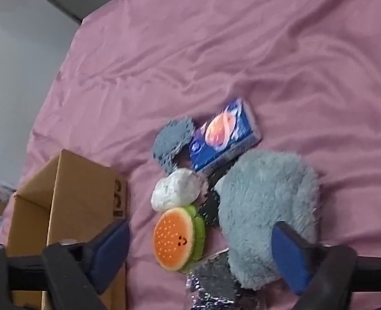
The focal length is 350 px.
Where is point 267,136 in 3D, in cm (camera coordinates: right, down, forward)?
(6.9, -1.7, 31.1)

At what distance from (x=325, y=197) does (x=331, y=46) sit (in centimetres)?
14.3

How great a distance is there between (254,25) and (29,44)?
1.47m

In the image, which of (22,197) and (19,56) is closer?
(22,197)

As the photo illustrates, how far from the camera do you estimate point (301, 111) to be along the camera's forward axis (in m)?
0.30

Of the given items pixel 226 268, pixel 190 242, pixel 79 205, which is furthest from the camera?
pixel 79 205

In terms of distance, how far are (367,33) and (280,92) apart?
10.4 cm

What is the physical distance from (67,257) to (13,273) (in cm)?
1.6

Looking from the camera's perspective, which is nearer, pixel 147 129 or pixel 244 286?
pixel 244 286

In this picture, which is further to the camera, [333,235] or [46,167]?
[46,167]

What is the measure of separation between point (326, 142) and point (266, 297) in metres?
0.13

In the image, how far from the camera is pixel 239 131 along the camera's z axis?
30.5 centimetres

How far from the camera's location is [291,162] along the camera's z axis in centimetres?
22.8

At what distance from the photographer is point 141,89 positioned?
0.49 m

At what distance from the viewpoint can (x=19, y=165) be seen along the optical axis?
1.52 meters

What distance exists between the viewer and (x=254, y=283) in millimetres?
228

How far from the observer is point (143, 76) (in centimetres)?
49.5

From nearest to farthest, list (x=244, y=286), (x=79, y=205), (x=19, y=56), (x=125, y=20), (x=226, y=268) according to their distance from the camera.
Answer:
(x=244, y=286)
(x=226, y=268)
(x=79, y=205)
(x=125, y=20)
(x=19, y=56)

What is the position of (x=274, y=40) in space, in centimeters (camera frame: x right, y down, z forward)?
(8.3, -11.3, 32.9)

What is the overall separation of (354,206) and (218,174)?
0.406 ft

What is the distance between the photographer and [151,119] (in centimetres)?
44.5

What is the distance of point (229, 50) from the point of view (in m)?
0.40

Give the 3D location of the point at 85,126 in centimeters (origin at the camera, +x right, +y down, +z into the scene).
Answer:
(-17.4, -4.6, 56.2)
